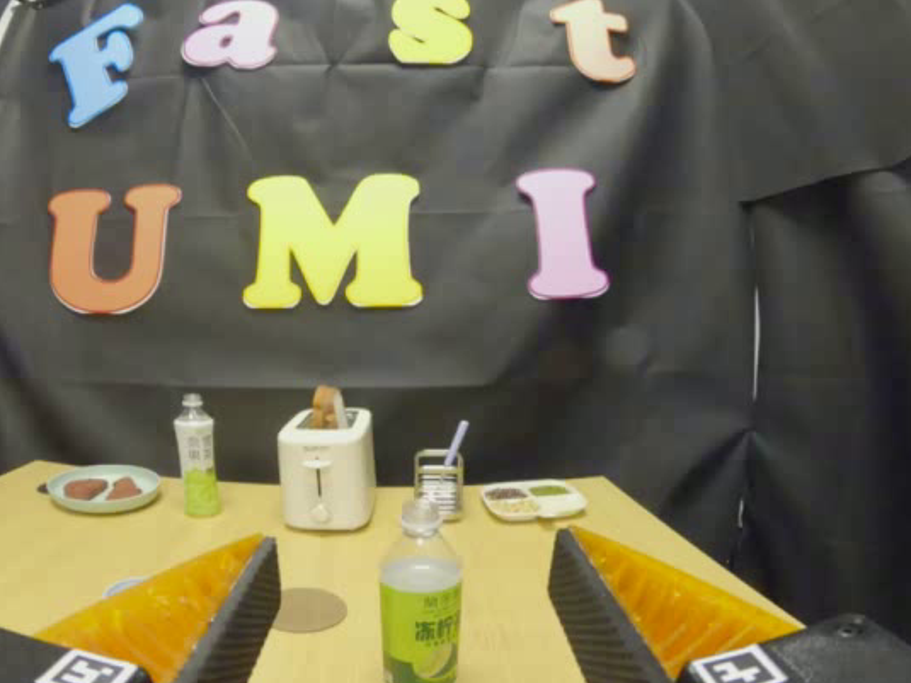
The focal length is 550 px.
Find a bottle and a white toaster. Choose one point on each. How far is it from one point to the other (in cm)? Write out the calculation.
Bottle: at (421, 568), depth ≈ 33.8 cm
White toaster: at (329, 486), depth ≈ 73.0 cm
Gap across the image ≈ 14.5 cm
Depth gap = 73.0 - 33.8 = 39.2 cm
Distance = √(gap across the image² + depth gap²) = √(14.5² + 39.2²) = 41.8 cm
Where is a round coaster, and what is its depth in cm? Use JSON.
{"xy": [314, 610], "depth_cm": 50.7}
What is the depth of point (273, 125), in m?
1.060
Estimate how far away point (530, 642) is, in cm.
43.1
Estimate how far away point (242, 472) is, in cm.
100.5
